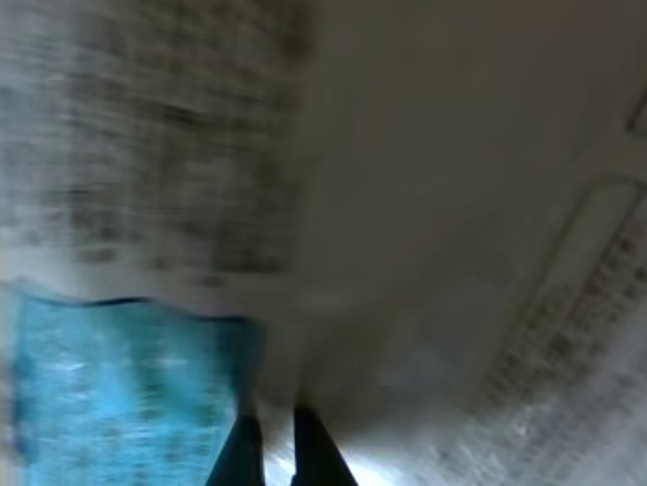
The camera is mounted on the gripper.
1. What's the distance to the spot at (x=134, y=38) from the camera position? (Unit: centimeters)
8.7
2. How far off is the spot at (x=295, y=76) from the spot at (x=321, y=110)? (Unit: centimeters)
0.7
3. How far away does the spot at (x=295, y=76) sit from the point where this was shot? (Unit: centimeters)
9.2
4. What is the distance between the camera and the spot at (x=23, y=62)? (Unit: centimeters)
8.9
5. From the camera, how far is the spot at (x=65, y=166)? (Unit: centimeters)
9.7
